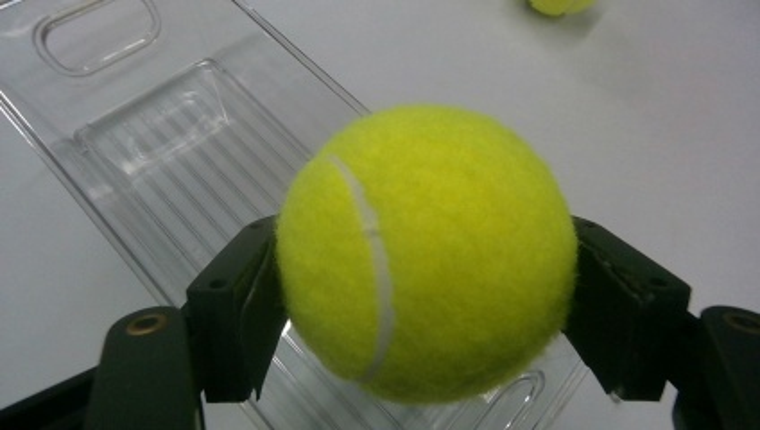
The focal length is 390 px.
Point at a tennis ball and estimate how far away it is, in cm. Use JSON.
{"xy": [425, 233], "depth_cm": 6.4}
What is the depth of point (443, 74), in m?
0.26
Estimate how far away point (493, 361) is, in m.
0.07
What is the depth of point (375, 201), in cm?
6.5
